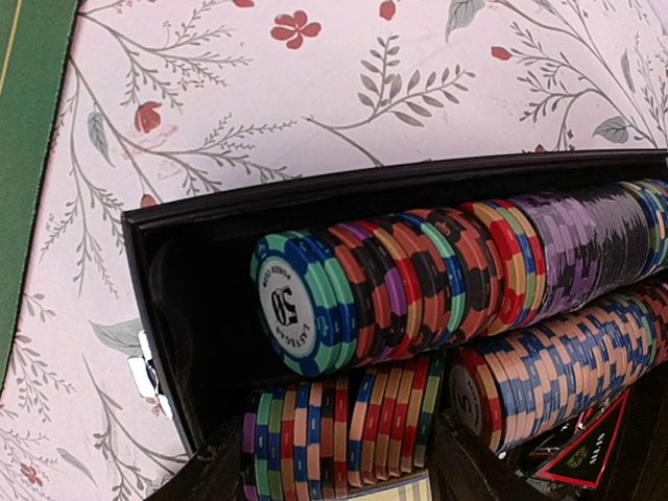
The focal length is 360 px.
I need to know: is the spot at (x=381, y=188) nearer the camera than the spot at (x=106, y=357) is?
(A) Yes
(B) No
A
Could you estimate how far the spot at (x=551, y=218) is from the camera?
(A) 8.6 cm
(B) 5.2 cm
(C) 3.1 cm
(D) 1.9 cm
A
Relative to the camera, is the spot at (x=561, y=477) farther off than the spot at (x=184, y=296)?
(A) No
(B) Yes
B
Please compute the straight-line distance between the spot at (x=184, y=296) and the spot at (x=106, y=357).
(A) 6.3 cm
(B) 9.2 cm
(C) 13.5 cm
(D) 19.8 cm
A
